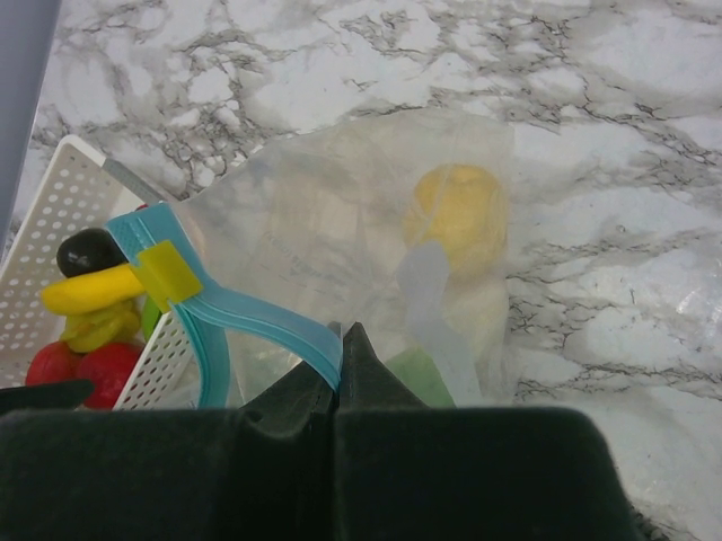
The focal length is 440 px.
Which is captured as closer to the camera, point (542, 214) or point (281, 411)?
point (281, 411)

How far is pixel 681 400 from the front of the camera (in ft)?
1.052

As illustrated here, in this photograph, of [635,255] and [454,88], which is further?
[454,88]

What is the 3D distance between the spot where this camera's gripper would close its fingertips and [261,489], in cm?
10.6

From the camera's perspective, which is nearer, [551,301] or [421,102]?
[551,301]

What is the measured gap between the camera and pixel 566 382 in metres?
0.347

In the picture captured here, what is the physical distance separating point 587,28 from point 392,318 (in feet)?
0.930

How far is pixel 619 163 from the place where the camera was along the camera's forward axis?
0.338m

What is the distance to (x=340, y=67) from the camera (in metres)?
0.422

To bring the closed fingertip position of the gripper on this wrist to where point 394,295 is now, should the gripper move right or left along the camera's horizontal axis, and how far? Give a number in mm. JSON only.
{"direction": "right", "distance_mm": 33}

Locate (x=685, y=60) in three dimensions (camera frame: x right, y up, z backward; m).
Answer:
(0.239, 0.158, -0.325)

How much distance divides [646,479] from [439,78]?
0.362 m

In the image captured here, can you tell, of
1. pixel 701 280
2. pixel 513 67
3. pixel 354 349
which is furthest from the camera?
pixel 513 67

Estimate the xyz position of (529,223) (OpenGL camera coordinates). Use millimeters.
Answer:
(135, 40, -360)

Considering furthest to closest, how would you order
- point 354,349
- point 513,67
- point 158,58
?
point 158,58 > point 513,67 > point 354,349

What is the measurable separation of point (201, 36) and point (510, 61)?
1.084 feet

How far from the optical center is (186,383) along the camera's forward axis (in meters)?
0.468

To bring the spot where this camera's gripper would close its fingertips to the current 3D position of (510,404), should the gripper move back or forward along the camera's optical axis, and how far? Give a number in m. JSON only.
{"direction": "forward", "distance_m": 0.211}

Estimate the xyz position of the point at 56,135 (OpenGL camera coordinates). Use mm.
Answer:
(-388, 173, -553)

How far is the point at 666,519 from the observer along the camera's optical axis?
0.322m

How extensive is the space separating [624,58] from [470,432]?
40.4 cm

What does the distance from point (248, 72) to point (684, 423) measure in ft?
1.624

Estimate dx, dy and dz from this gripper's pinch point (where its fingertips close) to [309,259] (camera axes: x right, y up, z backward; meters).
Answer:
(-0.045, 0.032, -0.272)

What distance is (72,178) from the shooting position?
453 mm

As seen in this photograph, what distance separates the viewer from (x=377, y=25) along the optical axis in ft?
1.344

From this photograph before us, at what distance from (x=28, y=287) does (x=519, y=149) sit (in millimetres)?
529

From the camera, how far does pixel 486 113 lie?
0.374 metres
